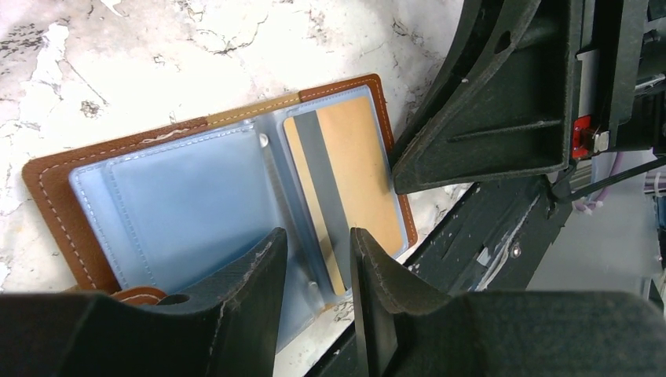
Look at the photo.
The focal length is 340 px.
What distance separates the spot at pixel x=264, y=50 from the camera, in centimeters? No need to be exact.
15 centimeters
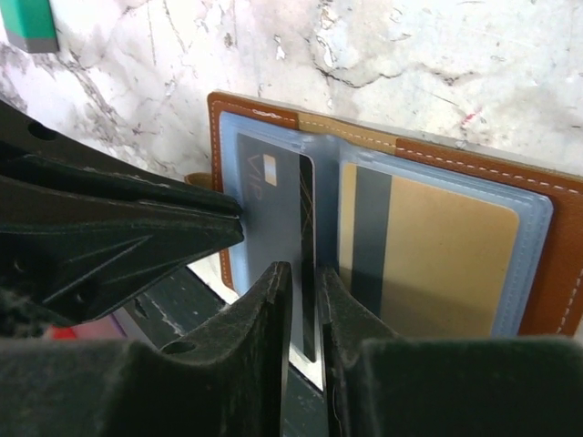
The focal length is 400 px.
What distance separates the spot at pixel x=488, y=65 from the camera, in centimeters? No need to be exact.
9 centimeters
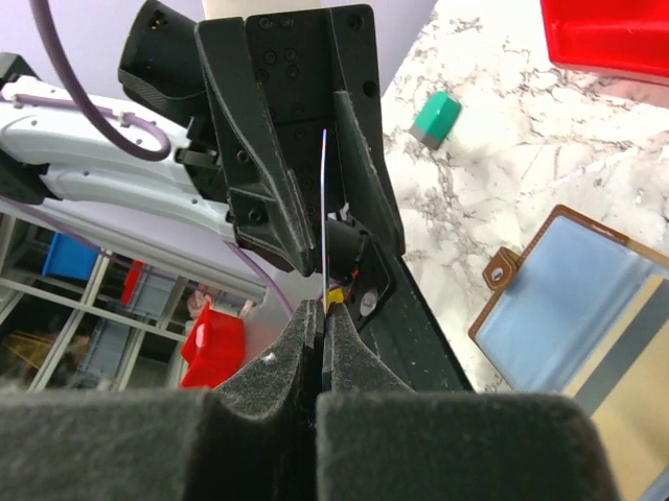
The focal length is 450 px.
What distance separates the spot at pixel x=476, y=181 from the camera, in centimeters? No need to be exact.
38 centimeters
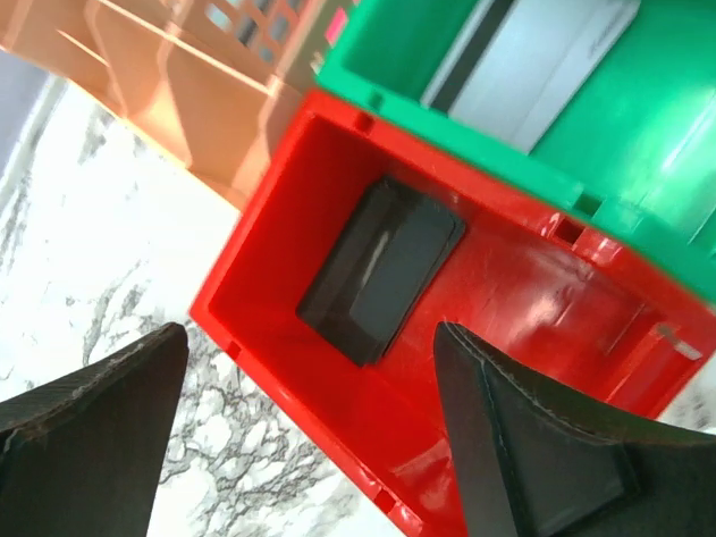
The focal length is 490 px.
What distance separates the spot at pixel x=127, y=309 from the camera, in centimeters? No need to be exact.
37 centimeters
